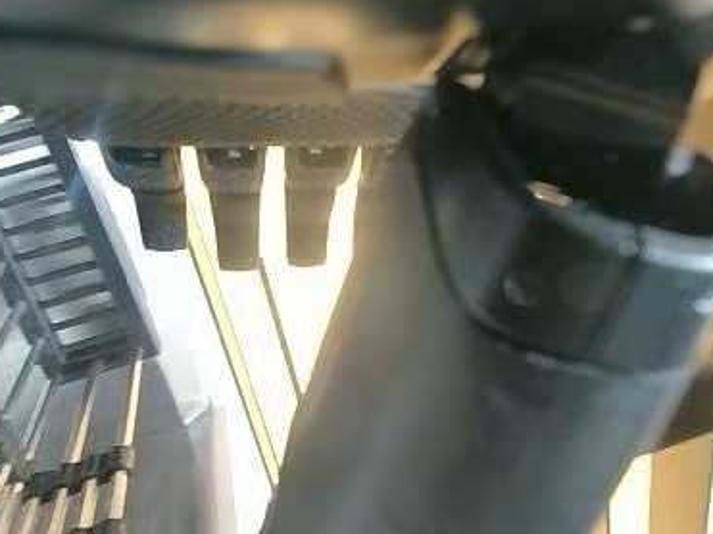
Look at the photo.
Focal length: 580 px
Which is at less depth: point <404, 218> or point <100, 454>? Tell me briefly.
Point <404, 218>, it seems.
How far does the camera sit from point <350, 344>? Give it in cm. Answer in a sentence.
I'd say 6.2 centimetres.
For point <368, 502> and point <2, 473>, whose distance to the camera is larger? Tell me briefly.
point <2, 473>
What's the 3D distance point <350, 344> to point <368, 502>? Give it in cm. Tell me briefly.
About 1.7 centimetres, straight-line.
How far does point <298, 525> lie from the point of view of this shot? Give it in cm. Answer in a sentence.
I'd estimate 6.7 centimetres.
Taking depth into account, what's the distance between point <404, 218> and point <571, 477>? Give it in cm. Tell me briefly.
Roughly 3.0 centimetres.
